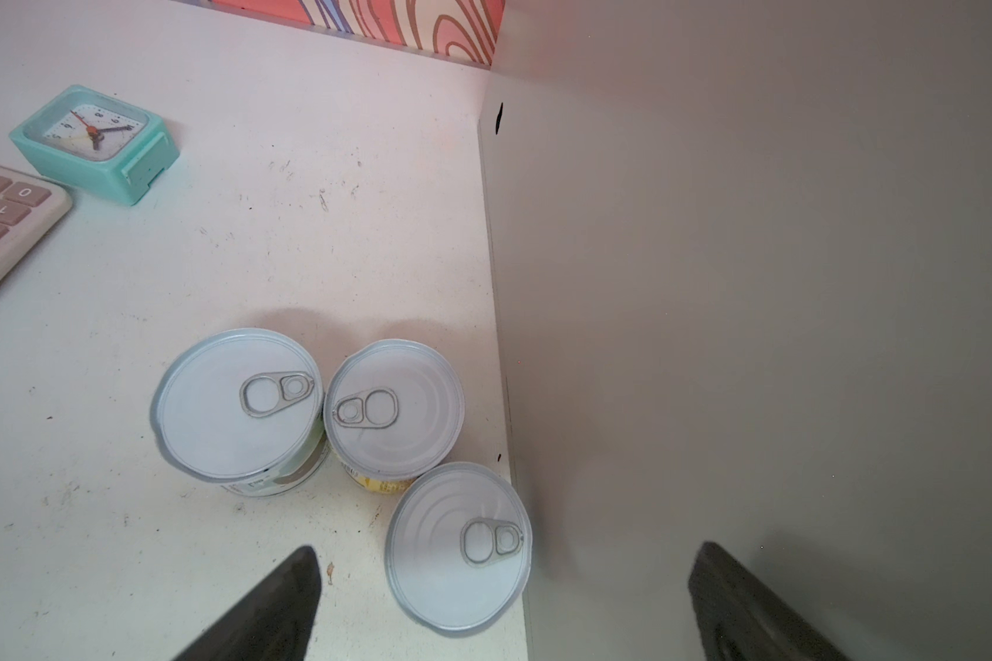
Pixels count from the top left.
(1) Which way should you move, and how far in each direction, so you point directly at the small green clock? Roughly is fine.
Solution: left: 27 centimetres and up: 8 centimetres
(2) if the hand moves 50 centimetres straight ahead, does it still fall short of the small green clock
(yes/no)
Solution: no
